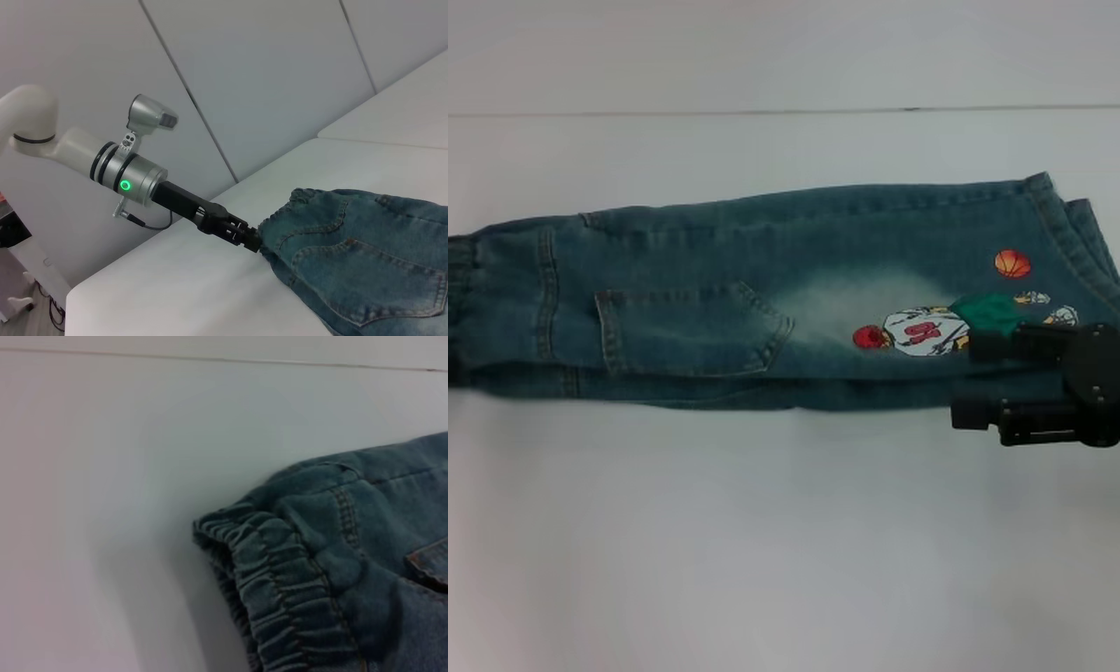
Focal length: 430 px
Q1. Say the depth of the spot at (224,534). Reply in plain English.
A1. In this image, the depth of the spot at (224,534) is roughly 23.0 cm.

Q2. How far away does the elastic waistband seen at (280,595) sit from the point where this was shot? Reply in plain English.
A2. Judging by eye, the elastic waistband seen at (280,595) is 21.2 cm from the camera.

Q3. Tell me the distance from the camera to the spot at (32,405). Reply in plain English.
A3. The range from the camera to the spot at (32,405) is 27.4 cm.

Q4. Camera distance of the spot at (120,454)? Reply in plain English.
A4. The camera is separated from the spot at (120,454) by 27.1 cm.

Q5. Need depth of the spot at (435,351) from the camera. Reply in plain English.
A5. The z-distance from the camera to the spot at (435,351) is 53.0 cm.

